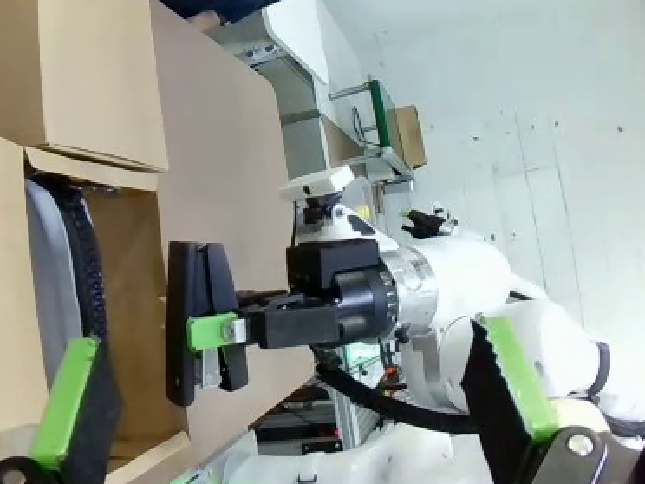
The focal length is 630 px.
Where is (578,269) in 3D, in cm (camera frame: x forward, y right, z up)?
(316.1, 135.8, -16.6)

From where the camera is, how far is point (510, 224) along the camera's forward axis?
10.741ft

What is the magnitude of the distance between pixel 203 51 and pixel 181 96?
126 mm

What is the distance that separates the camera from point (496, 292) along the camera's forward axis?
2.038 feet

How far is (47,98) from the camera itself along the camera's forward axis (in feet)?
1.297

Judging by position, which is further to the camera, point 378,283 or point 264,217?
point 264,217

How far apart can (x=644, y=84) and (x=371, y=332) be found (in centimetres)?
322.5

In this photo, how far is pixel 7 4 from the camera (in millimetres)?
396

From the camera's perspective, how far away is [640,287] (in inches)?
120.10

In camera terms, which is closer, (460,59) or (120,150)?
(120,150)

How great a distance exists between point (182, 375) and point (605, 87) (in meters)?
3.311

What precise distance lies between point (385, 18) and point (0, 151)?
3.268 m

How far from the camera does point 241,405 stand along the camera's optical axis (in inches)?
34.35

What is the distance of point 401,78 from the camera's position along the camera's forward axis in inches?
137.00

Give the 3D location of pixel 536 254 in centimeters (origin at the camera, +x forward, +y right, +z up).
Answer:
(323.1, 114.2, -7.9)

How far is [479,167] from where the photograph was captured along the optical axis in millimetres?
3336

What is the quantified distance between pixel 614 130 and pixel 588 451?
136.03 inches

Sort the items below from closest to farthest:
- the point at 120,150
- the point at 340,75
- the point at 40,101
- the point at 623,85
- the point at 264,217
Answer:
the point at 40,101, the point at 120,150, the point at 264,217, the point at 340,75, the point at 623,85

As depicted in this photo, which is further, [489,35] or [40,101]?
[489,35]

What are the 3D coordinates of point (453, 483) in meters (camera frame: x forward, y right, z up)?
(0.948, 0.213, -0.387)

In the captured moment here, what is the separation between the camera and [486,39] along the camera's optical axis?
3.342 m

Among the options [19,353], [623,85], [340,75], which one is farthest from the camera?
[623,85]

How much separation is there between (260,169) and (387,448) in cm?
53.0
